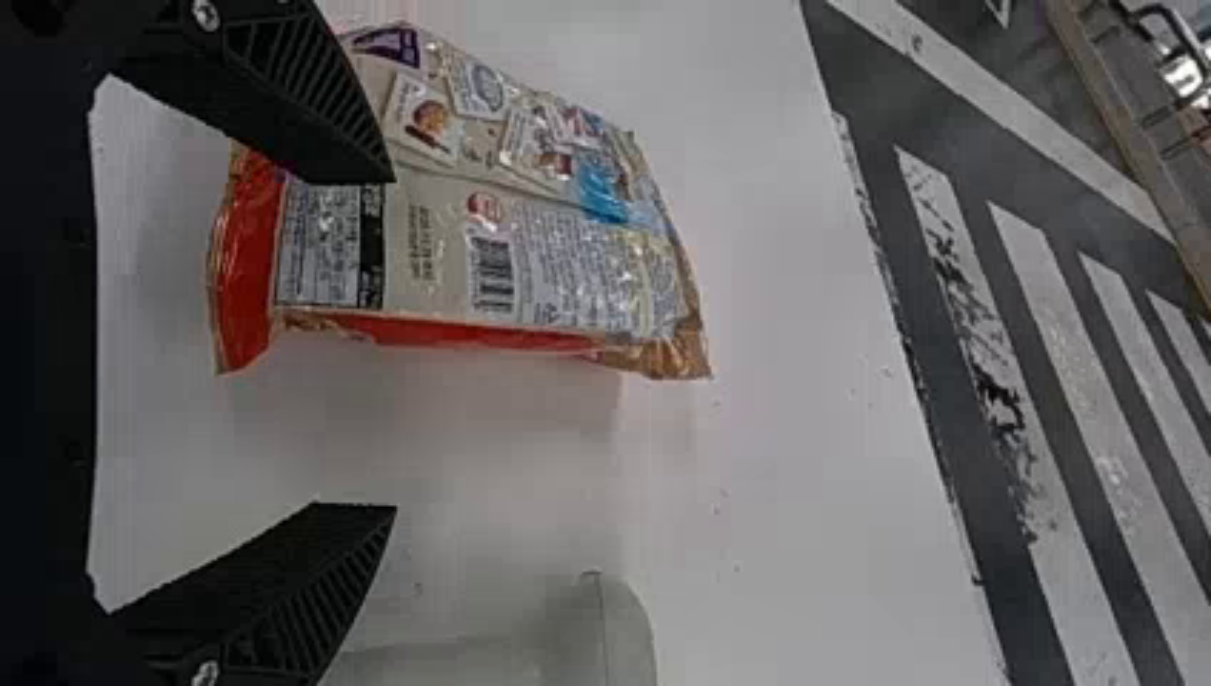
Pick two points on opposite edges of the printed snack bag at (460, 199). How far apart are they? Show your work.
True size ~ 19.9 cm
Endpoints: (228, 195), (665, 204)
Size in the image = sqrt((665 - 228)**2 + (204 - 195)**2) = 437 px
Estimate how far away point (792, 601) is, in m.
0.333
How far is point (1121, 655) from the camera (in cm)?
195.2
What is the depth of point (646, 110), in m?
0.447
